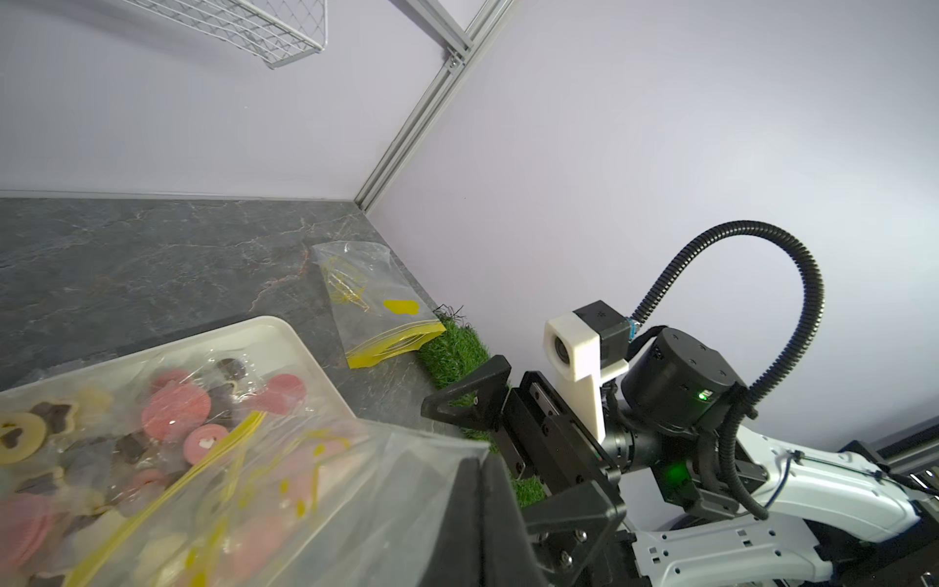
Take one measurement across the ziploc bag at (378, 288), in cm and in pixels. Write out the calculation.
Physical size ≈ 20.0 cm
Edges: (364, 242), (399, 354)
Size in pixels = √((399 − 364)² + (354 − 242)²) = 117 px
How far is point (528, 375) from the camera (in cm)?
25.5
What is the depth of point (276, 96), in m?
0.474
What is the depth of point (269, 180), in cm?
57.3
